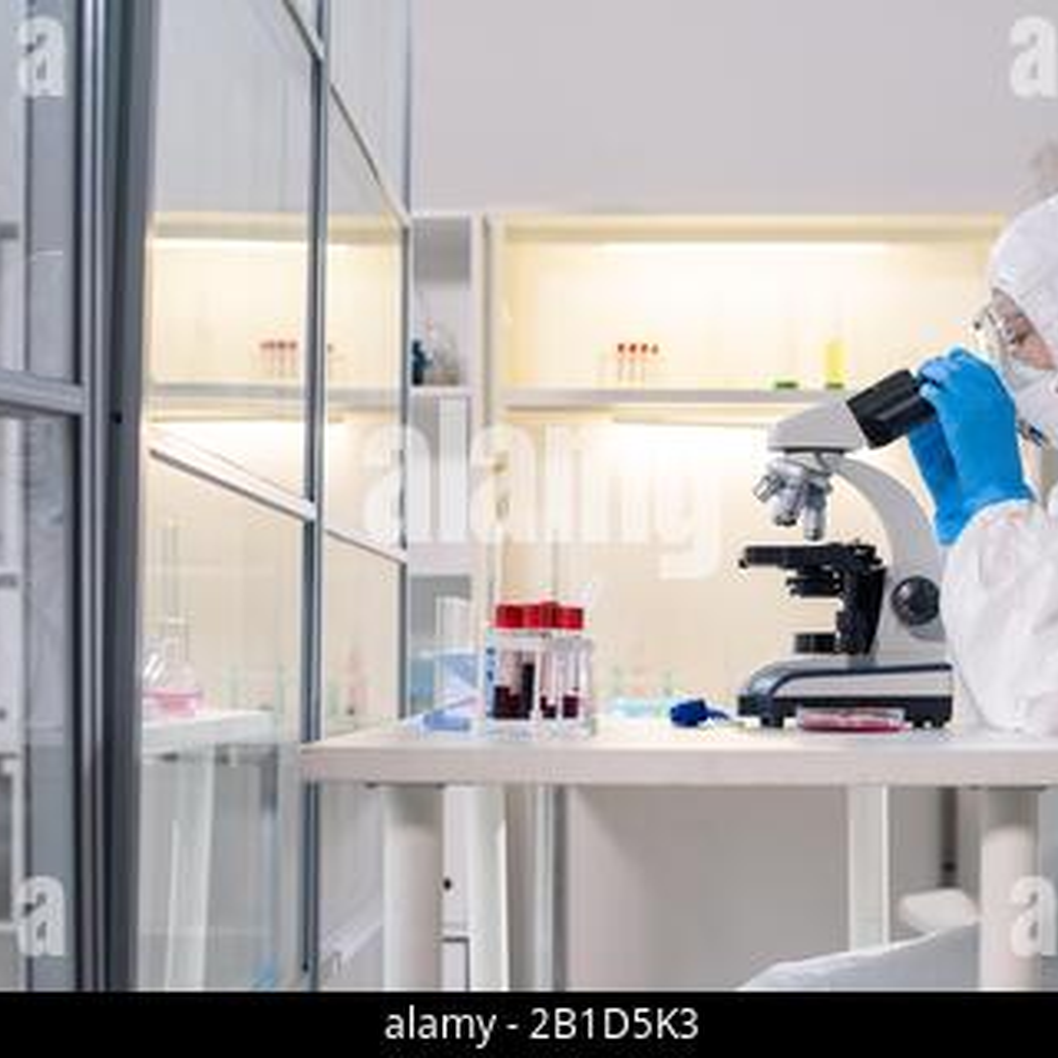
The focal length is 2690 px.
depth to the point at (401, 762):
263 cm
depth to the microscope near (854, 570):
314 cm
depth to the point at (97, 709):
247 cm
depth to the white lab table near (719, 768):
263 cm
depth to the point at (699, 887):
444 cm
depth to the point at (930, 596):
318 cm
